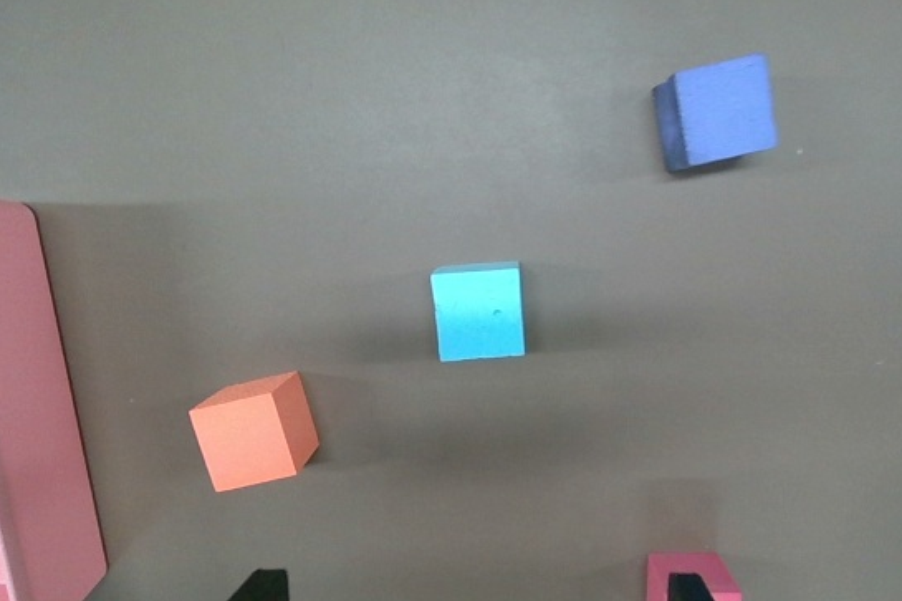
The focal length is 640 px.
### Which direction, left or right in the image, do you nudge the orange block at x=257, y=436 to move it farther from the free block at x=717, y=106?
left

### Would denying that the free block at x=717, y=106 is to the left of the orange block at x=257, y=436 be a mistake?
no

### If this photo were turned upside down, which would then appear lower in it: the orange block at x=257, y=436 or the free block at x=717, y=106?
the free block

